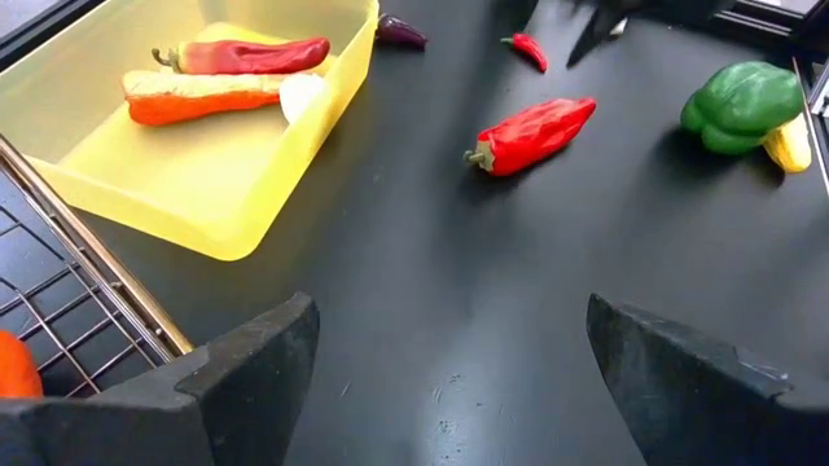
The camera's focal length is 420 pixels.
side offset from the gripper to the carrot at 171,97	7.9 in left
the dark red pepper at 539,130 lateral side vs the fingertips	right
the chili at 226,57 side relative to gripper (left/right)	left
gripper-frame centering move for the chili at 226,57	6.8 in left; 3.1 in up
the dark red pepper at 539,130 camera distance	13.7 in
